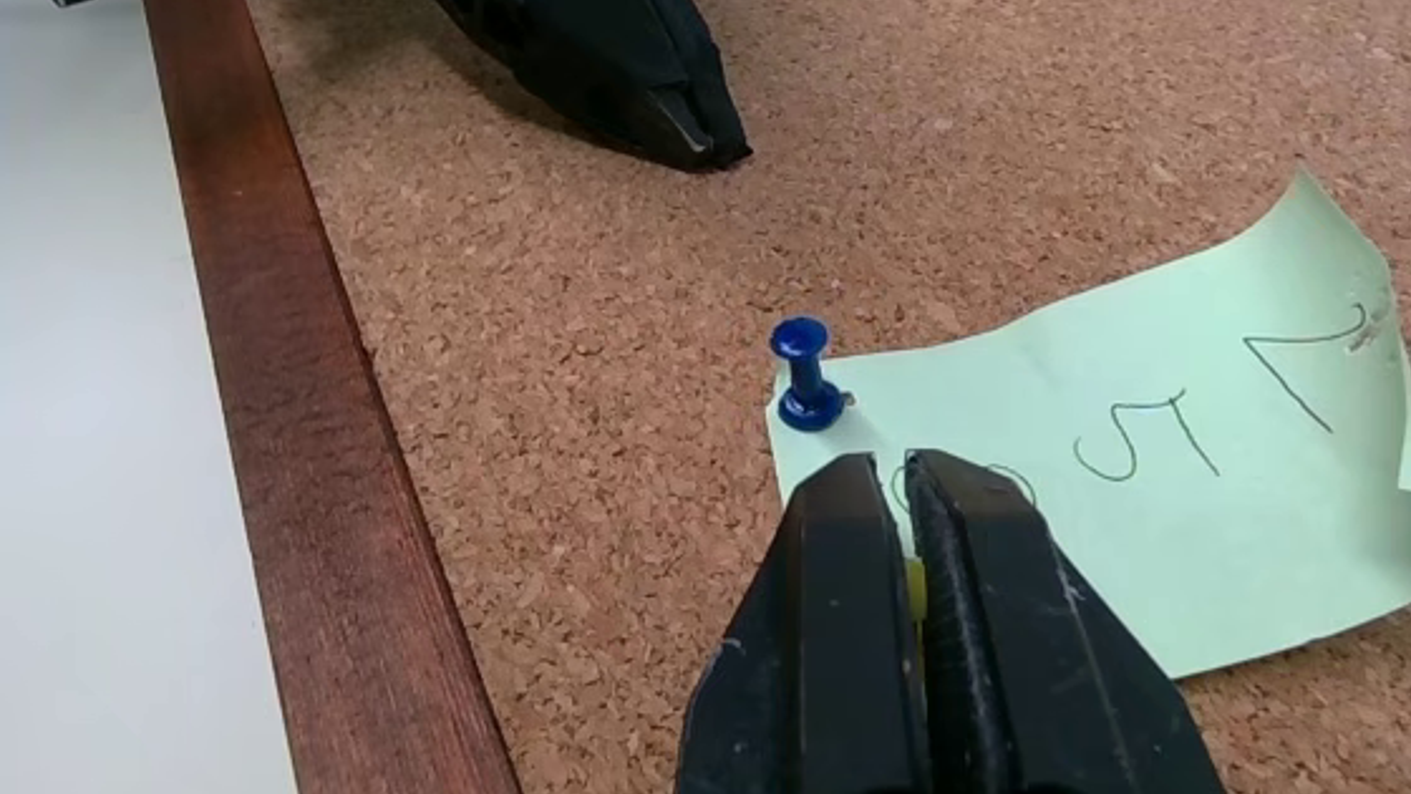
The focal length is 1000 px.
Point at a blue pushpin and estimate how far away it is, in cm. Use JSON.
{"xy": [807, 379], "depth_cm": 11.7}
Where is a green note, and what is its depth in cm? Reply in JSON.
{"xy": [1165, 467], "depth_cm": 11.4}
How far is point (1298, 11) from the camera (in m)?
0.191
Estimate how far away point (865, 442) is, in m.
0.119
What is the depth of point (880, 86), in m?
0.174
